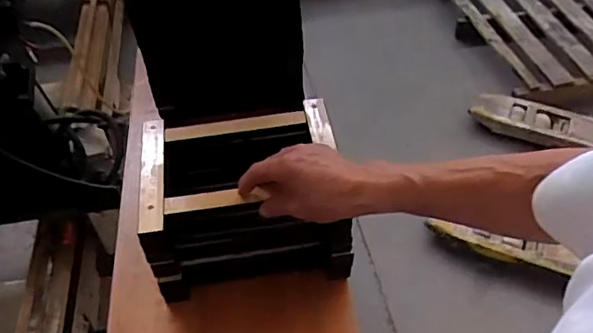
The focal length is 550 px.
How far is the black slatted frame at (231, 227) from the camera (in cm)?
71.6
